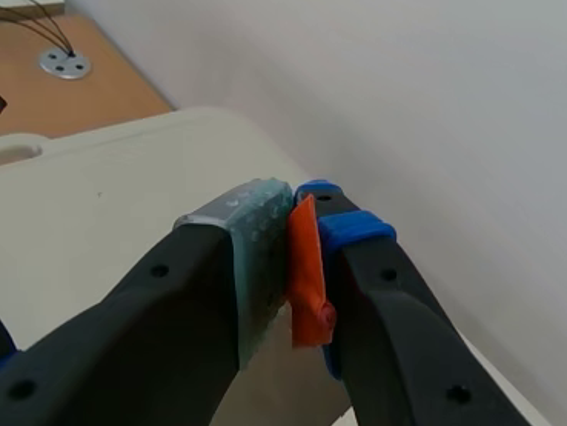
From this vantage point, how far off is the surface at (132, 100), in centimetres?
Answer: The camera is 95.5 centimetres from the surface at (132, 100).
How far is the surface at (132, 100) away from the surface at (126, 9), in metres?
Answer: About 0.153 metres.
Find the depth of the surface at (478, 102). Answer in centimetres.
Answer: Somewhere near 60.5 centimetres.
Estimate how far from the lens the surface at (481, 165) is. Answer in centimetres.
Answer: Roughly 62.8 centimetres from the viewpoint.
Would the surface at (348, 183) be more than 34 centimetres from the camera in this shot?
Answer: yes
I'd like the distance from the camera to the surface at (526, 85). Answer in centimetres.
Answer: 56.3 centimetres.
